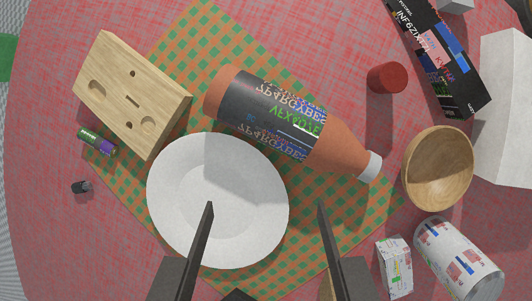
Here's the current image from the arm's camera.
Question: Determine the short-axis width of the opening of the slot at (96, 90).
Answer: roughly 2 centimeters

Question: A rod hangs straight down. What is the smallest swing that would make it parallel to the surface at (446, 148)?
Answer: roughly 49 deg

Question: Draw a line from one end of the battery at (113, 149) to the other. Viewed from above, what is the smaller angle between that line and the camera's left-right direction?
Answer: roughly 22 deg

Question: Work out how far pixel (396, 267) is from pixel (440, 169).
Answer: roughly 12 centimeters

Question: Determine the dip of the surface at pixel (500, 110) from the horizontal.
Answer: roughly 90 deg

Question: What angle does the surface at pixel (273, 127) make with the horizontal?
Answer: roughly 13 deg

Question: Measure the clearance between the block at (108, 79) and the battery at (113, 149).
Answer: roughly 2 centimeters

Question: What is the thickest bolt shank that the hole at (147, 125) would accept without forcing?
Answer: roughly 2 centimeters

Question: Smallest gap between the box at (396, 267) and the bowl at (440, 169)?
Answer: roughly 5 centimeters

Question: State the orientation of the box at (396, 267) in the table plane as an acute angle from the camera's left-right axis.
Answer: roughly 70 deg

